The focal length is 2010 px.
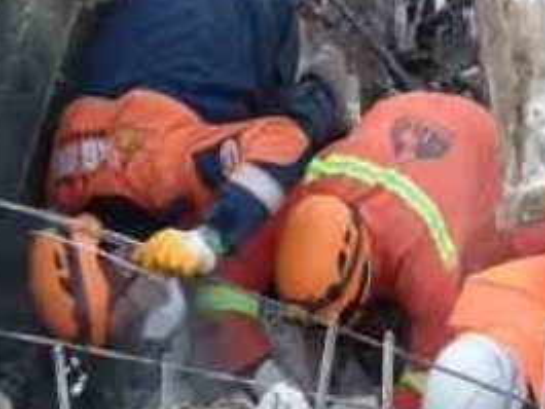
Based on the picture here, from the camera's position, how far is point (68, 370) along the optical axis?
204 inches

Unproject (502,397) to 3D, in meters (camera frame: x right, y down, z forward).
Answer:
(0.49, 0.41, 4.23)

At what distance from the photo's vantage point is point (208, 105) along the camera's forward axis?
572cm

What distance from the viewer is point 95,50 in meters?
5.88

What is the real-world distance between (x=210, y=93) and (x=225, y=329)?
73cm

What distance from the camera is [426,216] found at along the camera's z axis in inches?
213

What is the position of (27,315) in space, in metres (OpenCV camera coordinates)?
(-0.62, 0.28, 5.21)

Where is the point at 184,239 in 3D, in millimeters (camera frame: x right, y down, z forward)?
(-223, 89, 5145)

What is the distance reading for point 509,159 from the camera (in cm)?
342

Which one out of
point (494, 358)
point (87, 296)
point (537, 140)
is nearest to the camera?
point (537, 140)

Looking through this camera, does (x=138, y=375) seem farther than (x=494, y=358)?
Yes

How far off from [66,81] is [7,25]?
0.51 meters

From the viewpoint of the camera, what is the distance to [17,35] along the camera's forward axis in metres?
5.52

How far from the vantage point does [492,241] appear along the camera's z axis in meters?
5.47

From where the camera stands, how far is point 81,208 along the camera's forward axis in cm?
560

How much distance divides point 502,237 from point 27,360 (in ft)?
4.36

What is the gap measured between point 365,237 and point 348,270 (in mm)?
134

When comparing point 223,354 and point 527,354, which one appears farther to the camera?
point 223,354

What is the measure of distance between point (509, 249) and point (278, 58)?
3.28 ft

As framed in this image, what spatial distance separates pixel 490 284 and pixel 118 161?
135cm

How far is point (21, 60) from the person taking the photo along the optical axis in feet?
18.3

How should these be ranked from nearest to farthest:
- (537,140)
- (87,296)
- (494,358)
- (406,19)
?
(537,140) < (494,358) < (87,296) < (406,19)

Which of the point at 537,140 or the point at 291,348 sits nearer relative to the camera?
the point at 537,140
